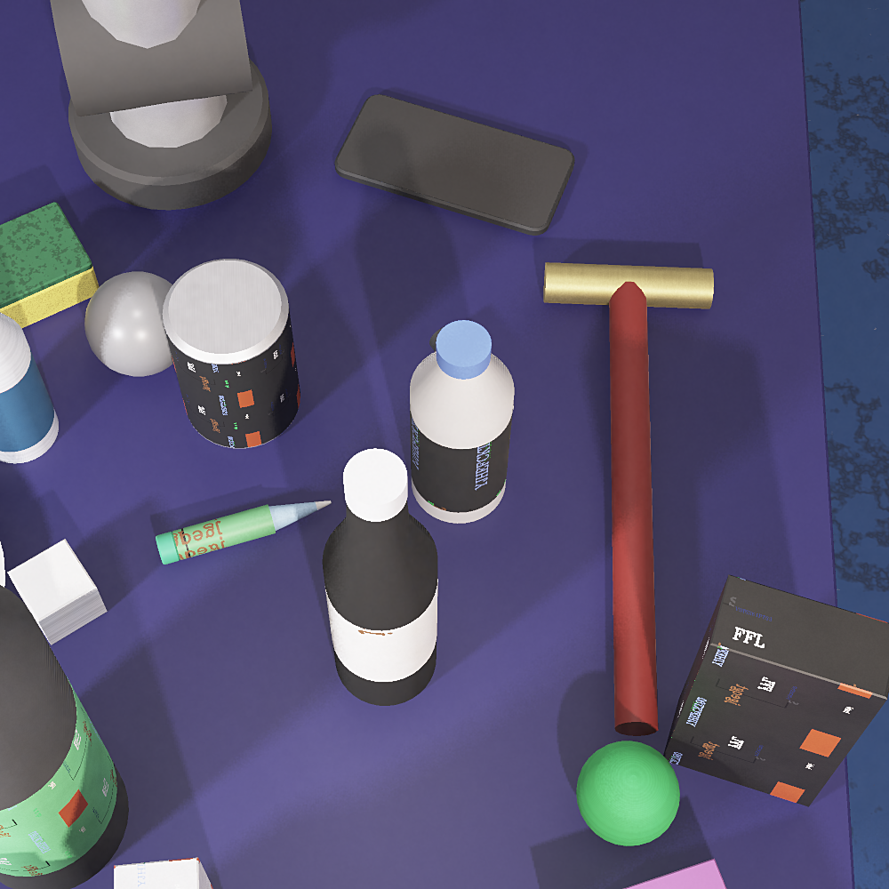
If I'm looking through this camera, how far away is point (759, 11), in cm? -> About 120.8 cm.
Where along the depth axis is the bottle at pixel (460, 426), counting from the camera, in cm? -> About 89.7 cm.
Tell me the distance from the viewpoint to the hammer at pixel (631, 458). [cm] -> About 99.3 cm.
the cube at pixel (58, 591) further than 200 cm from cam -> No.
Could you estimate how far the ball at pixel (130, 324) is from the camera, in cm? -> About 99.4 cm.
